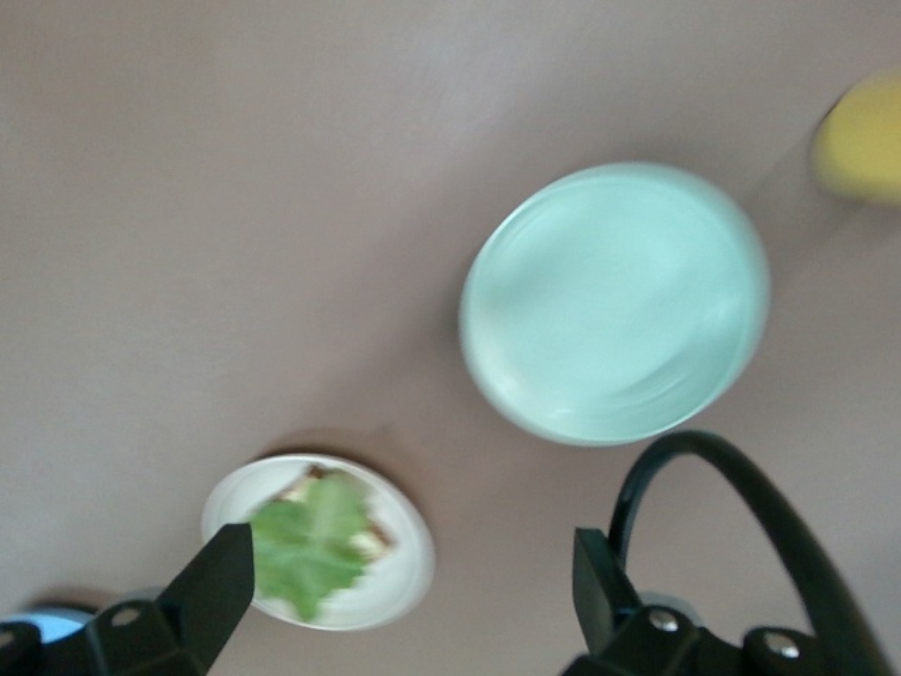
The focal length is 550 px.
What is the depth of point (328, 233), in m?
0.395
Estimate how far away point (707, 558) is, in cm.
47.9
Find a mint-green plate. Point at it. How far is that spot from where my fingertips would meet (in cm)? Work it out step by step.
Where the fingertips would meet: pixel (417, 538), depth ≈ 16.4 cm
Mint-green plate: pixel (614, 302), depth ≈ 39.1 cm
Forward = object depth − fingertip depth = 39.1 − 16.4 = 22.7 cm
Right of the fingertips ≈ 12.6 cm
Down from the fingertips ≈ -8.7 cm
Total distance = √(forward² + right² + down²) = √(22.7² + 12.6² + (-8.7)²) = 27.4 cm
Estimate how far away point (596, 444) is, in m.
0.419
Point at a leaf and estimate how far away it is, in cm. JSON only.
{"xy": [307, 559], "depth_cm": 49.6}
